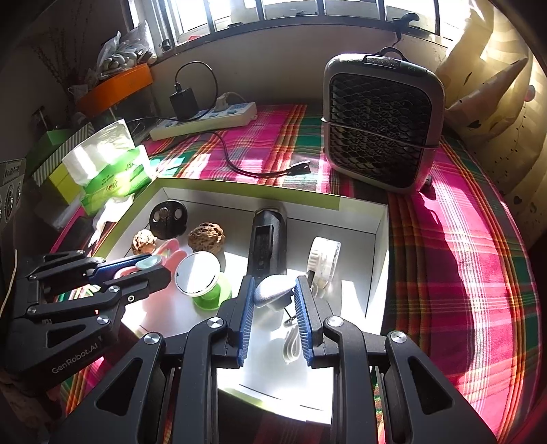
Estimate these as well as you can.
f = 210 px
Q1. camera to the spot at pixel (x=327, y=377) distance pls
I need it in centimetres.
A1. 10.3 centimetres.

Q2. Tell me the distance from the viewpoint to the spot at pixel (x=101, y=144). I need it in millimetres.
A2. 229 millimetres.

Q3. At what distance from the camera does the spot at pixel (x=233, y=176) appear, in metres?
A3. 0.241 metres.

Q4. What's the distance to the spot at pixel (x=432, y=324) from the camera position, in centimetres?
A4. 10.8 centimetres.

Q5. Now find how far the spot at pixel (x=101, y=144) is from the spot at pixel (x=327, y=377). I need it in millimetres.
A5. 396 millimetres.

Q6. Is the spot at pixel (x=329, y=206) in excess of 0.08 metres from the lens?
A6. Yes.

